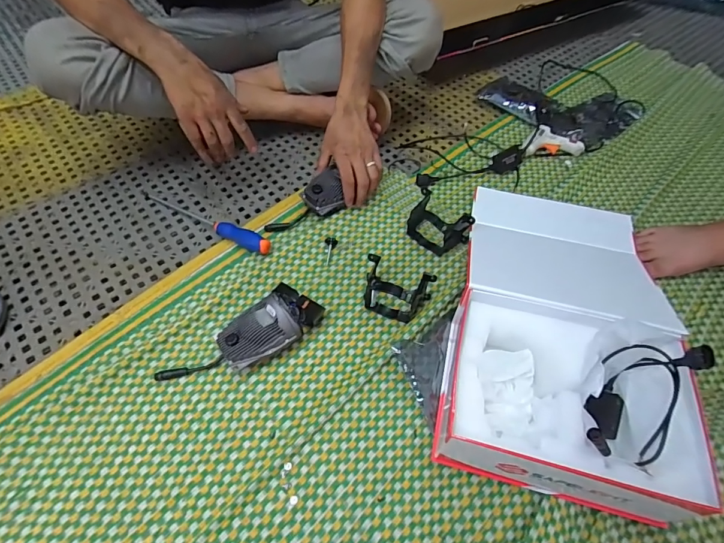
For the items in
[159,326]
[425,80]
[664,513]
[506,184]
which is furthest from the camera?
[425,80]

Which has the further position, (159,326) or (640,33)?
(640,33)

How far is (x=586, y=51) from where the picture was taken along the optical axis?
3.635 ft

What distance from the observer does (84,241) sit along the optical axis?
716mm

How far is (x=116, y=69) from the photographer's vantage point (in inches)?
25.02

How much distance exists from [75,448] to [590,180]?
97.8 centimetres

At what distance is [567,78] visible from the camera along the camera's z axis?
3.384ft

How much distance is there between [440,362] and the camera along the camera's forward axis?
0.599 metres

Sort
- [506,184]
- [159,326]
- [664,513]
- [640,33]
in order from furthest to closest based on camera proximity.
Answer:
1. [640,33]
2. [506,184]
3. [159,326]
4. [664,513]

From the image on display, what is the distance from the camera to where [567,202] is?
2.579 feet

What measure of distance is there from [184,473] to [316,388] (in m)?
0.195

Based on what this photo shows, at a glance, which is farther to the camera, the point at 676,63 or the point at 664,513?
the point at 676,63

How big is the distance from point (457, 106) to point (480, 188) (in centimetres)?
29.3

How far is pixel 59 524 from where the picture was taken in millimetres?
481

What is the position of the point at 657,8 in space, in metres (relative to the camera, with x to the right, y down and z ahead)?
(0.936, -0.835, 1.278)

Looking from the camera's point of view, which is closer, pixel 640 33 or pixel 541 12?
pixel 541 12

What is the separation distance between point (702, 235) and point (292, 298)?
701 mm

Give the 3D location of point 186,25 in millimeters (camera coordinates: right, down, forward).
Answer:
(-340, -475, 778)

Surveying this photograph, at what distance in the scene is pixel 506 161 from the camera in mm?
824

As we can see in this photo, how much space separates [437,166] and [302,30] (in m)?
0.390

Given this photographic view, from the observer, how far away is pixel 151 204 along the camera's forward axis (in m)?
0.769

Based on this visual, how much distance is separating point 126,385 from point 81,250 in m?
0.287

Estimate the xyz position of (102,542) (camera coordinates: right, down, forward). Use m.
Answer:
(-0.304, 0.318, 0.472)
